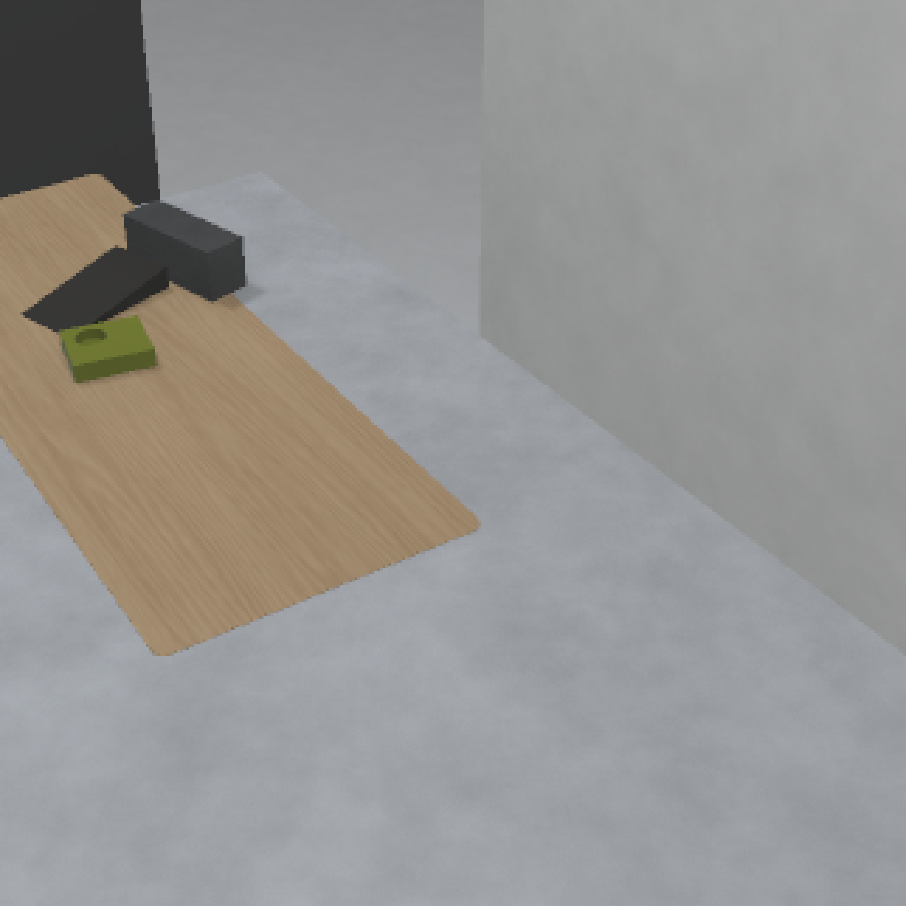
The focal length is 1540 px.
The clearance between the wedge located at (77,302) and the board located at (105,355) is 0.01 m.
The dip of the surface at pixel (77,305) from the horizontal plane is 10°.
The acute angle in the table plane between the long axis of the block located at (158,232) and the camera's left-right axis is 41°.
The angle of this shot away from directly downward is 55°.
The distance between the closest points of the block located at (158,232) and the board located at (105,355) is 0.07 m.
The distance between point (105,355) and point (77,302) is 0.10 m.
